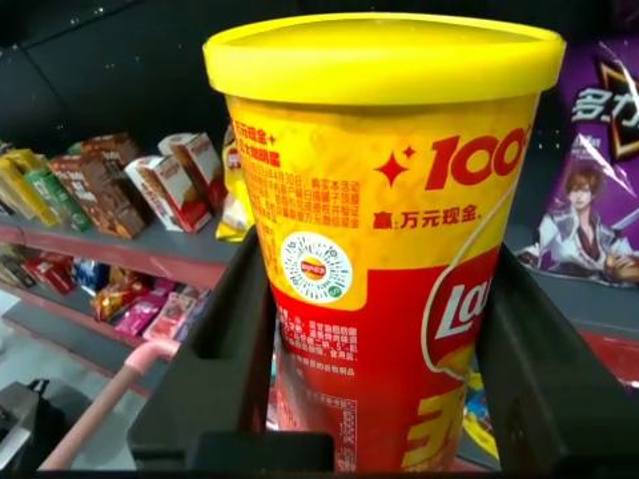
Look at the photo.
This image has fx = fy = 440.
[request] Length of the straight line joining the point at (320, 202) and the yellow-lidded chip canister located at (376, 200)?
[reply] Approximately 0.9 centimetres.
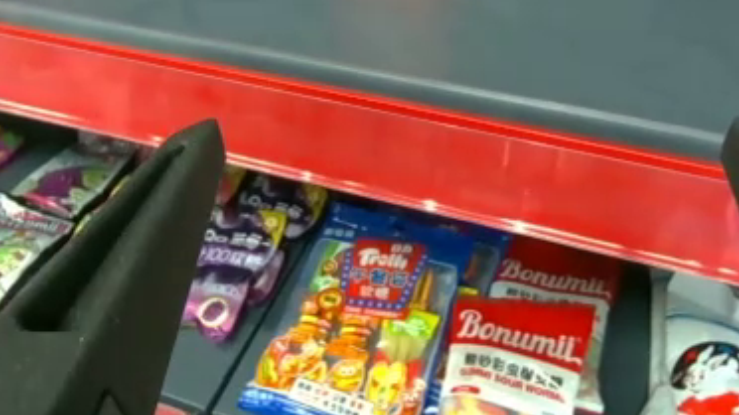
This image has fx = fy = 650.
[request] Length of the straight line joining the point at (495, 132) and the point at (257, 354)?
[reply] Approximately 47.8 centimetres.
